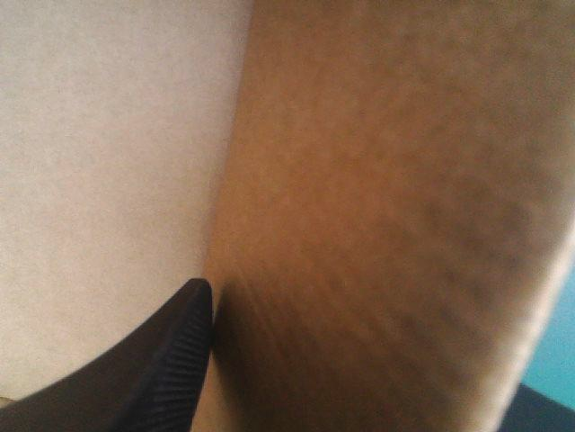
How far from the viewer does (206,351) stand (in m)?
0.114

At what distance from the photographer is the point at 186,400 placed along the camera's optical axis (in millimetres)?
98

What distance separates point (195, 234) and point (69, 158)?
0.048 m

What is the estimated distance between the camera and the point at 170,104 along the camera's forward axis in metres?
0.139

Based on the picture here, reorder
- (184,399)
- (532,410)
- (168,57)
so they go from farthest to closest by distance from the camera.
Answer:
(168,57)
(184,399)
(532,410)

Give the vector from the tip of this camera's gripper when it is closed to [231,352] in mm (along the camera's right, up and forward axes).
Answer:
(-16, -8, -7)

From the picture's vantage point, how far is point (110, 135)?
5.64 inches

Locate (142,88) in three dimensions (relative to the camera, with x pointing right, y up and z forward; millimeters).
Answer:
(-45, 33, 138)

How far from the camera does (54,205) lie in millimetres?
152

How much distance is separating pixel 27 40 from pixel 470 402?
0.485ft

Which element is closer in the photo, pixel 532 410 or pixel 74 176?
pixel 532 410

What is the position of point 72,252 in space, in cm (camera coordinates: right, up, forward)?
(-7.6, -2.0, 15.8)

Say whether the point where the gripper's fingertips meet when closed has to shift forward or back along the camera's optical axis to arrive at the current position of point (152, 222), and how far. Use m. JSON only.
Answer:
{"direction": "forward", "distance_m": 0.030}

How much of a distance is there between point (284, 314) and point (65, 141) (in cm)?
9.8

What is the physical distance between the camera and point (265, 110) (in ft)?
0.376

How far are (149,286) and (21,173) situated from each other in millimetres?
57

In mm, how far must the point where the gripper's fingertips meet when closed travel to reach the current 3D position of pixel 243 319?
17

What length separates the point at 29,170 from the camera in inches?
5.85

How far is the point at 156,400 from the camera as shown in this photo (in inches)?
2.99

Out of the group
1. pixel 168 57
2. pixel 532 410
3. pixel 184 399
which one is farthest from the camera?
pixel 168 57

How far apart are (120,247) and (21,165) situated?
0.137ft

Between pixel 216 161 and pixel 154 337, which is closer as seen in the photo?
pixel 154 337

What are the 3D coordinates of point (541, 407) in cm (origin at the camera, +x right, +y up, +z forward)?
(3.8, -3.2, 6.7)

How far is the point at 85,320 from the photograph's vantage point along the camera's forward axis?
6.58 inches

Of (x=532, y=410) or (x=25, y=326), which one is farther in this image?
(x=25, y=326)

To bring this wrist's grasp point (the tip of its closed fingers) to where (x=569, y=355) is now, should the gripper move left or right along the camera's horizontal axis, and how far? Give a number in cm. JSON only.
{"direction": "right", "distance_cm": 9.4}

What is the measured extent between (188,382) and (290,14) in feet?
0.289
